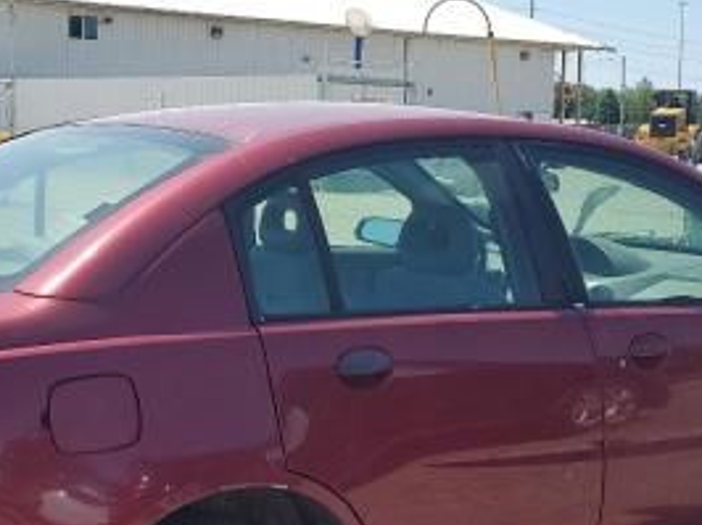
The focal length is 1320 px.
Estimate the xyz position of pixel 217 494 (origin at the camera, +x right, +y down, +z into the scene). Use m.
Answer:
(-0.29, 0.50, 2.82)

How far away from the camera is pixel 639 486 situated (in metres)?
3.70

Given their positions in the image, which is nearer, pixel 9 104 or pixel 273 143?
pixel 273 143

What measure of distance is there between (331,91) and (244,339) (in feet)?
65.6

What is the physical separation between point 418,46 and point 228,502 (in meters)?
39.0

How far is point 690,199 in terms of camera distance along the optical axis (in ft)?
13.6

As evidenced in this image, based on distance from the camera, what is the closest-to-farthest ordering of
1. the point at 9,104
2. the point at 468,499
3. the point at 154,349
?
the point at 154,349
the point at 468,499
the point at 9,104

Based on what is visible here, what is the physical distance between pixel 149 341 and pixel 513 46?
142 feet

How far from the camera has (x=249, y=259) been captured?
3.04 m

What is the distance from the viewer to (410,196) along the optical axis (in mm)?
3581

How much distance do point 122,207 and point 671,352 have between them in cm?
164

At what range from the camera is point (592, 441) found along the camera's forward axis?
3547 millimetres

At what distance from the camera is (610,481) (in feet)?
11.9

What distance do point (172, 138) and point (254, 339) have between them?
29.0 inches

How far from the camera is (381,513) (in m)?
3.13

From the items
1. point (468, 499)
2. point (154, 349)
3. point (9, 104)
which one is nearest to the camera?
point (154, 349)

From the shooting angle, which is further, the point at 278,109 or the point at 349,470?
the point at 278,109

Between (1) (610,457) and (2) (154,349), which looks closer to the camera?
(2) (154,349)

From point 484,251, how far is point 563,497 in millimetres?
678

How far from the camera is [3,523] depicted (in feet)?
8.38

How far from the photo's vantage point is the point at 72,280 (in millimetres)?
2788

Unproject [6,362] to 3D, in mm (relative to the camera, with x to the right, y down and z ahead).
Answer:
(-689, 201, 2594)

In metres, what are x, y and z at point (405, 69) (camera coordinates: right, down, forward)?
(1.43, -5.16, 35.34)
